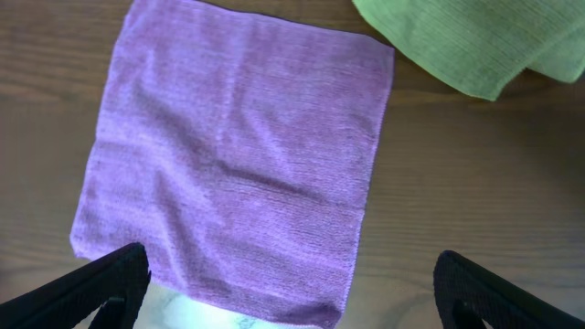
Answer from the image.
(1) what depth is pixel 563,86 at
Solution: 275 mm or so.
(2) Is pixel 40,167 nearer to the camera than pixel 497,238, or the other way round?
Solution: That would be pixel 497,238.
(3) Pixel 70,182: less than 600 mm from camera?
Solution: Yes.
(4) I'd like the distance from the camera to pixel 563,236.
Solution: Roughly 270 mm.
(5) the depth at pixel 181,250?
Solution: 294 mm.
(6) how far away is pixel 356,25 from the camera in this shot
Solution: Close to 296 mm.
(7) Length of the straight line joining pixel 40,167 and pixel 563,236?
Solution: The distance is about 533 mm.
